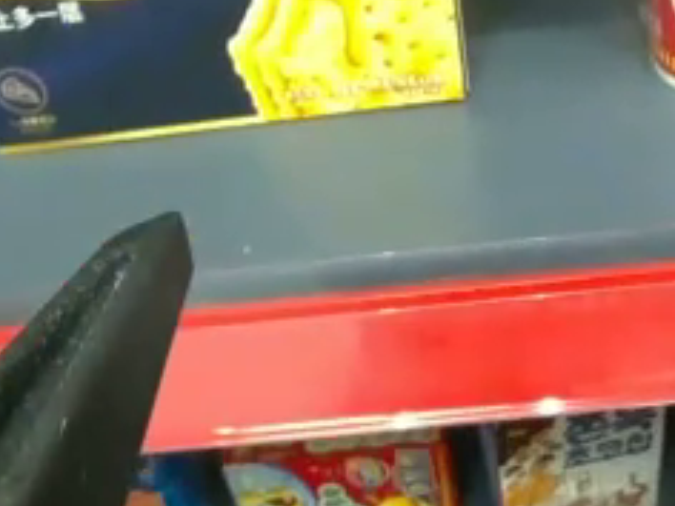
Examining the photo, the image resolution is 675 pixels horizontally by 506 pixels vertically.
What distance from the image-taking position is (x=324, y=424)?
258mm

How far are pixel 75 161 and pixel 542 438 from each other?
1.092ft

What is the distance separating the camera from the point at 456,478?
64.9 cm

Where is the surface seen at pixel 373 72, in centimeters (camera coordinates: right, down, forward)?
(1.2, -5.6, 29.7)

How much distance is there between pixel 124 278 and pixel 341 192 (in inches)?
6.56

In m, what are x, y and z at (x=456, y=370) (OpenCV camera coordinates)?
(0.032, 0.032, 0.250)

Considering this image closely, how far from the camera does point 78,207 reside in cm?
29.3

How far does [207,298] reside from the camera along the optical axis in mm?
257

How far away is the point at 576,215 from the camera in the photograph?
25.1cm

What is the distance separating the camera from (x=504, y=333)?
0.245 m

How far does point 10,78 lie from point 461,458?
1.462ft

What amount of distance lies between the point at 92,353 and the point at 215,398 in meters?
0.161

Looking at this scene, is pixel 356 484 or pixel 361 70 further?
pixel 356 484

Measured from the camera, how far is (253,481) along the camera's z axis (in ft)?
2.017

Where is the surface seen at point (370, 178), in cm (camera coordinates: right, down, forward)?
(1.1, -2.1, 27.9)

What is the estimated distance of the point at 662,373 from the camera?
0.801 ft

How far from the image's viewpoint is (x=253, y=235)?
10.45 inches

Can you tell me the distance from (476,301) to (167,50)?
4.87 inches

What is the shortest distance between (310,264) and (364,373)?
0.106 feet
